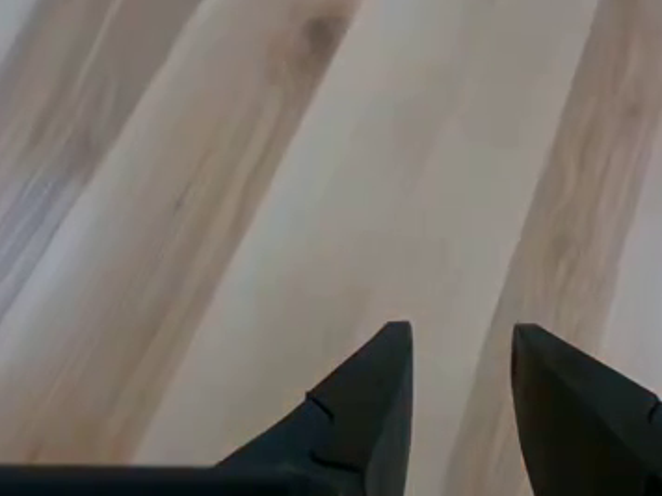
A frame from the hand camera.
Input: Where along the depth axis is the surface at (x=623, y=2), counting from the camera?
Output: 9.7in.
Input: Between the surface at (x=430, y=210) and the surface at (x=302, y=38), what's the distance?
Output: 2.8in.
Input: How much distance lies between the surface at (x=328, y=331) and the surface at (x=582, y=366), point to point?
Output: 4.5in.
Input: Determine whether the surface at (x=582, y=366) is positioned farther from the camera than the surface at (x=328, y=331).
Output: Nope.
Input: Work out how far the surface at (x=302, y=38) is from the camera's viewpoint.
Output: 7.9in.
